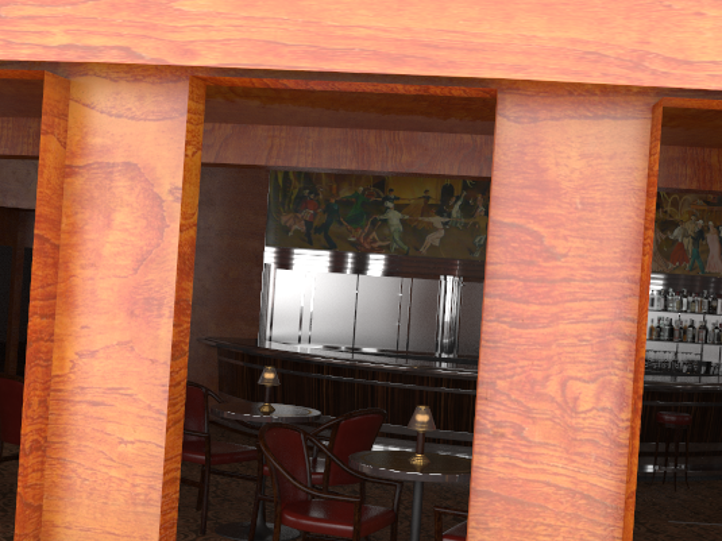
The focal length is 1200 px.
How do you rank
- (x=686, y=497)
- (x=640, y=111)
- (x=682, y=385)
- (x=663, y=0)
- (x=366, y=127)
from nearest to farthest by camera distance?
1. (x=663, y=0)
2. (x=640, y=111)
3. (x=366, y=127)
4. (x=686, y=497)
5. (x=682, y=385)

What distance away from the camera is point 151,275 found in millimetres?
3453

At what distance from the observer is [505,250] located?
10.8 ft

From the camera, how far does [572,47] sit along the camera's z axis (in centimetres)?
308

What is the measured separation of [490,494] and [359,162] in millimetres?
2824

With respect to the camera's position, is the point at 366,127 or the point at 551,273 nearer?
the point at 551,273

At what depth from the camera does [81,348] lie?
137 inches

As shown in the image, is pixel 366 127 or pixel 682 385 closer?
pixel 366 127

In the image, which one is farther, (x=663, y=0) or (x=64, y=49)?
(x=64, y=49)

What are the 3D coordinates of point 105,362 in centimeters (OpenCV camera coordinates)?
(-74, 27, 348)

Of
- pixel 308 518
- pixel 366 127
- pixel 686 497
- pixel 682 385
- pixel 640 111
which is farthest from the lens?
pixel 682 385

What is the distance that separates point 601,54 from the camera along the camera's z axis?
121 inches

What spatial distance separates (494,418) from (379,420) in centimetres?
335

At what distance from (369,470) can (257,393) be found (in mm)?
8779

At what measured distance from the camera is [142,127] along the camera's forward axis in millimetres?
3467

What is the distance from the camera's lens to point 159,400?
3.44 meters

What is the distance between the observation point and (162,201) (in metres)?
3.45

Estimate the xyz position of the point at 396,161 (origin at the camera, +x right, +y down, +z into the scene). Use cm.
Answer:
(17, -53, 583)

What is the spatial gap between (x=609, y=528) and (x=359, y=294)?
479 inches

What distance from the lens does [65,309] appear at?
11.5 feet

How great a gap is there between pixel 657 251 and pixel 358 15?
12807 millimetres

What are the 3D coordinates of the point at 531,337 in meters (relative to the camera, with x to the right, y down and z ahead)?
(0.47, 0.19, 3.30)

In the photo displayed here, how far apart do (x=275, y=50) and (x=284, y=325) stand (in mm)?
12267
